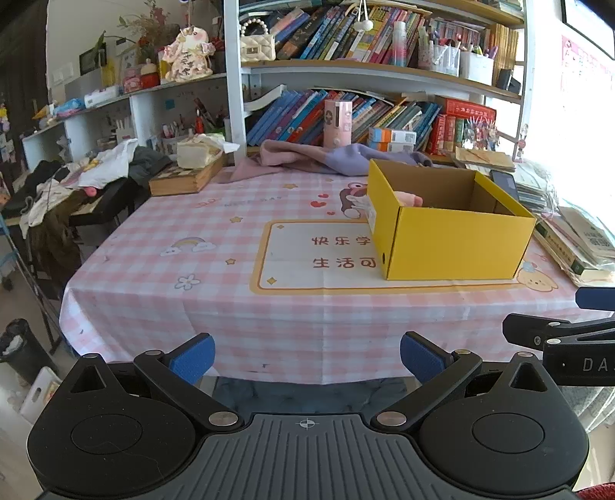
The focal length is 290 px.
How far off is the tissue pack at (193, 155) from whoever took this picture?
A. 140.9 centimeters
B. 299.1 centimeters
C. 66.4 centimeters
C
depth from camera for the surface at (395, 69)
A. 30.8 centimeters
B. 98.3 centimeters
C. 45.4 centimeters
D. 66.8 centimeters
D
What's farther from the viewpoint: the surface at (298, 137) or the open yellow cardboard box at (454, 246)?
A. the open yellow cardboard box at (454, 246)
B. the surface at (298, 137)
B
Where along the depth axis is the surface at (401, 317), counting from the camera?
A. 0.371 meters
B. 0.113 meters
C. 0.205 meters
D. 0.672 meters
A
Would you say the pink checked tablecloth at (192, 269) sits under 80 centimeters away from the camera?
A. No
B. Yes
B
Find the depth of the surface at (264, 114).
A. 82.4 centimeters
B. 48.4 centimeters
A
